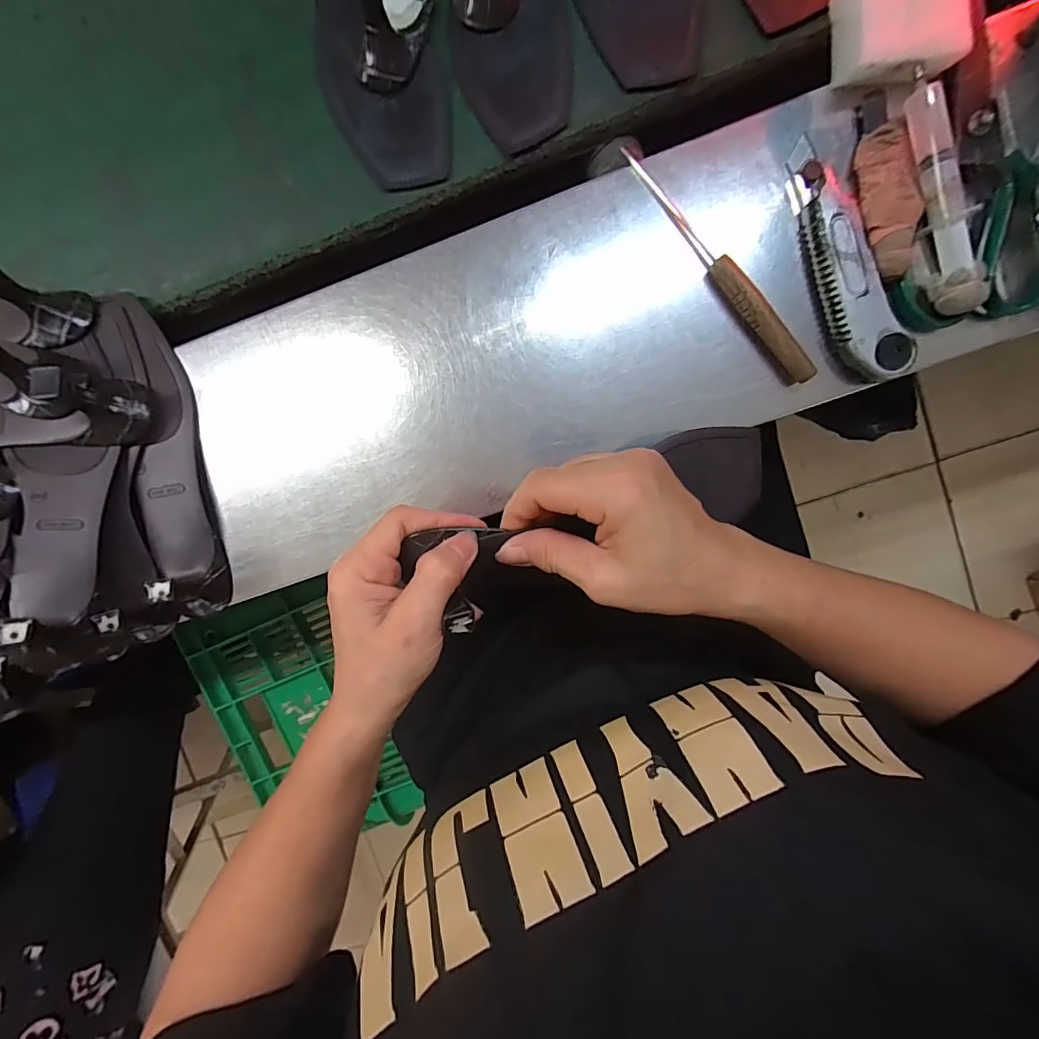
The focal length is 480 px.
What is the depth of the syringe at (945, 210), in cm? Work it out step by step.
Opposite edges: (918, 74), (975, 312)
Physical span parallel to the image plane ~ 15.6 cm
Span in pixels = sqrt((975 - 918)**2 + (312 - 74)**2) = 245 px
Depth = focal length * physical span / span in pixels = 480 * 15.6 / 245 = 30.6 cm
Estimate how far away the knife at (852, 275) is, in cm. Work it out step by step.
Opposite edges: (793, 148), (894, 379)
Physical span parallel to the image plane ~ 16.6 cm
Span in pixels = sqrt((894 - 793)**2 + (379 - 148)**2) = 252 px
Depth = focal length * physical span / span in pixels = 480 * 16.6 / 252 = 31.6 cm
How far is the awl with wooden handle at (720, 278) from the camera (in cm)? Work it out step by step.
Opposite edges: (626, 147), (803, 382)
Physical span parallel to the image plane ~ 20.0 cm
Span in pixels = sqrt((803 - 626)**2 + (382 - 147)**2) = 294 px
Depth = focal length * physical span / span in pixels = 480 * 20.0 / 294 = 32.7 cm
